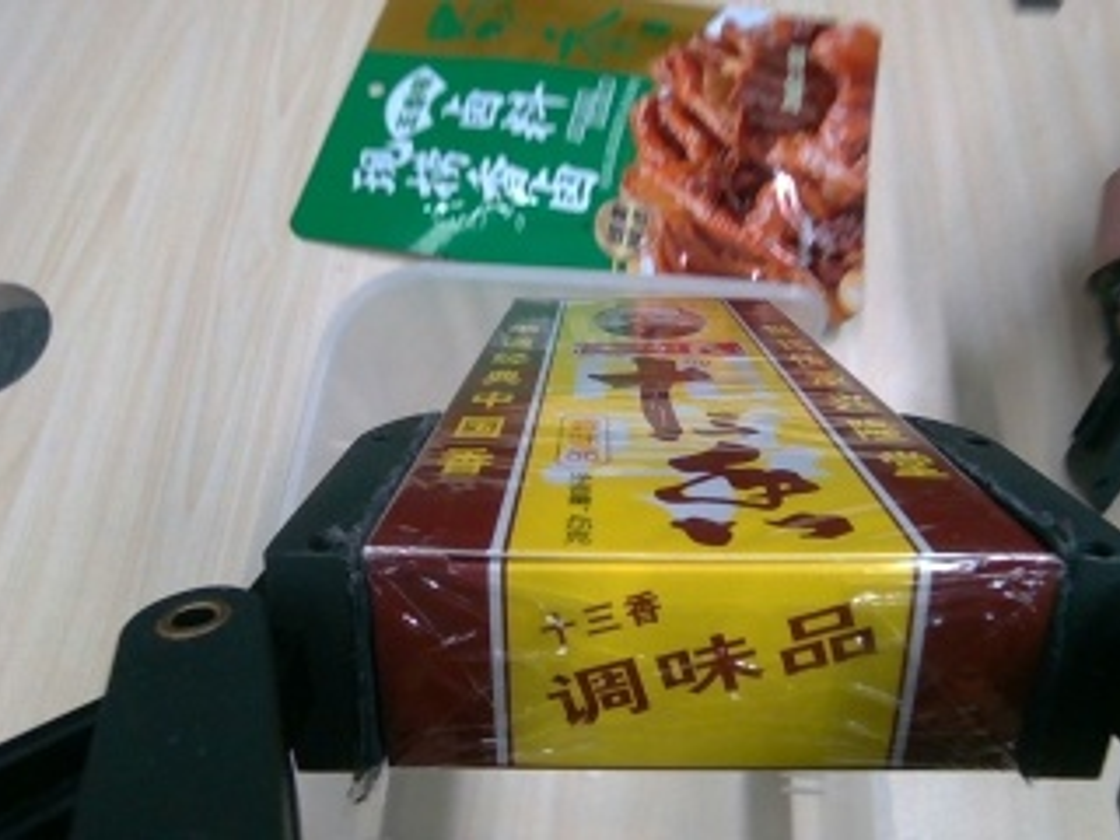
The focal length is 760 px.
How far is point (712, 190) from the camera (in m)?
0.304
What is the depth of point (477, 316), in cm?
20.2
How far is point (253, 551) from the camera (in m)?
0.255
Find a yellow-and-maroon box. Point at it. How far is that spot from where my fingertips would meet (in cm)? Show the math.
Where the fingertips would meet: pixel (666, 471), depth ~ 11.4 cm
Yellow-and-maroon box: pixel (701, 579), depth ~ 6.7 cm
Forward = object depth - fingertip depth = 6.7 - 11.4 = -4.7 cm
Right of the fingertips ~ -0.1 cm
Down from the fingertips ~ 0.7 cm
Distance = sqrt(forward**2 + right**2 + down**2) = sqrt((-4.7)**2 + (-0.1)**2 + 0.7**2) = 4.8 cm
